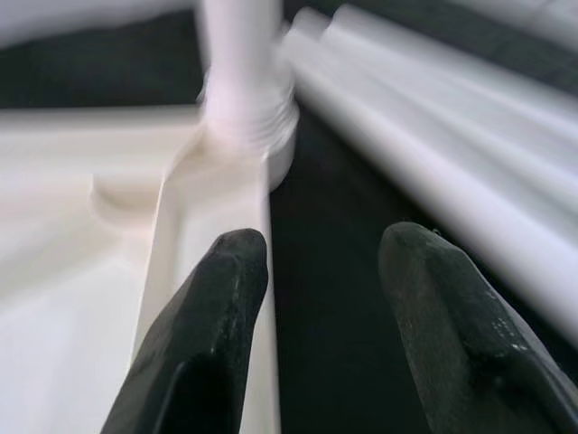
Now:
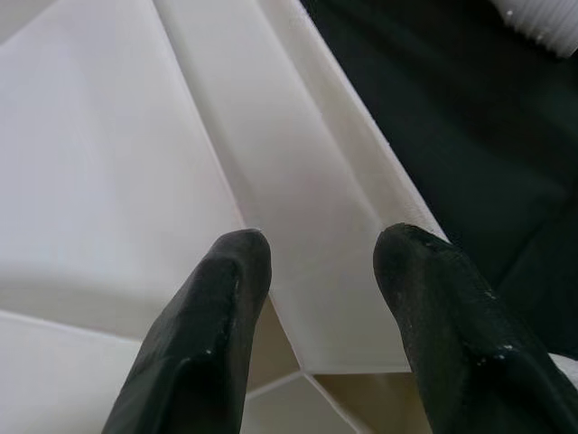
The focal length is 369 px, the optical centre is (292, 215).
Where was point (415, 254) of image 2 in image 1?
on the gripper
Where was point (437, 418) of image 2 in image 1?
on the gripper
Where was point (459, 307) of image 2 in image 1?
on the gripper
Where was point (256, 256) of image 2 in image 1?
on the gripper
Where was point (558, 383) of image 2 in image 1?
on the gripper
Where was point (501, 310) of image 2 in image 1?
on the gripper
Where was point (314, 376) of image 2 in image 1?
out of view
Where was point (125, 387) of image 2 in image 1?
on the gripper
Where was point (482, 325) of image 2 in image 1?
on the gripper
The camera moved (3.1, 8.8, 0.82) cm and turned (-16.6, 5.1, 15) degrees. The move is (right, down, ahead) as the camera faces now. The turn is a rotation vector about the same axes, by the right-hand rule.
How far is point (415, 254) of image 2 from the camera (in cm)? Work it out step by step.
In image 1: it moves with the camera, so can't triangulate
Depth by eye ≈ 7.9 cm
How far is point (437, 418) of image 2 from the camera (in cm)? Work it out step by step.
In image 1: it moves with the camera, so can't triangulate
Depth by eye ≈ 6.7 cm
